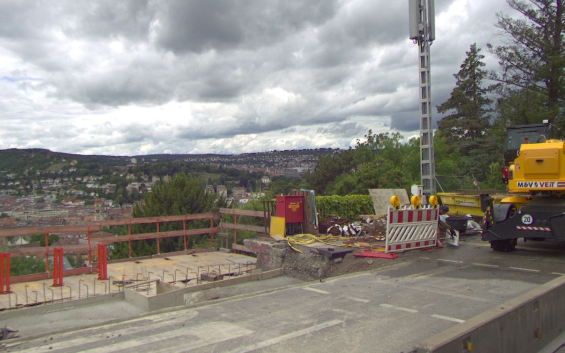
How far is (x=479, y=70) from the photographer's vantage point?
36634 mm

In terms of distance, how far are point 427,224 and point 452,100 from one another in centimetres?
2775

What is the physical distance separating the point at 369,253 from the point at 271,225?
3265mm

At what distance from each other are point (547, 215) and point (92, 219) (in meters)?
10.7

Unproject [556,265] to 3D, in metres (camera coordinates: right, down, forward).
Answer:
(5.03, 1.58, 9.13)

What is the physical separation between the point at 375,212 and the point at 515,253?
5549mm

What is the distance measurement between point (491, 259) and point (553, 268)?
5.20ft

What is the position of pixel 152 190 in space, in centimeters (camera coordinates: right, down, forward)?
(-591, 63, 2062)

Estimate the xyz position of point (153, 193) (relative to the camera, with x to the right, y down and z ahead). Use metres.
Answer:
(-5.59, 0.71, 19.66)

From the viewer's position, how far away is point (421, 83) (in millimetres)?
19477

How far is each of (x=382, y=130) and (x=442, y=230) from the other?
1677 inches

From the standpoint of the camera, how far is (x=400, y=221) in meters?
10.5

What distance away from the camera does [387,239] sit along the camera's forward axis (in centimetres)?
1237

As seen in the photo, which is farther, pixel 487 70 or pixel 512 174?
pixel 487 70

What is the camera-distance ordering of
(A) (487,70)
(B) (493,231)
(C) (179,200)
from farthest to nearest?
(A) (487,70) > (C) (179,200) > (B) (493,231)

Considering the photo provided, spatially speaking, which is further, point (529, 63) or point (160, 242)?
point (529, 63)

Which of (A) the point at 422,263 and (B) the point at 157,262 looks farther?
(B) the point at 157,262

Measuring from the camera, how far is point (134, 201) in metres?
20.5

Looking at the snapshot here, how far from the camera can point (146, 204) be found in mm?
20726

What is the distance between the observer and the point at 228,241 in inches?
576

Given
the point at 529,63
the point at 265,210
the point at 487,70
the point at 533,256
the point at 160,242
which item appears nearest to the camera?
the point at 533,256

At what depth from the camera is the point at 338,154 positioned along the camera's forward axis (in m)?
73.1

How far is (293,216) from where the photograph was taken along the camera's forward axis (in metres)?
12.5
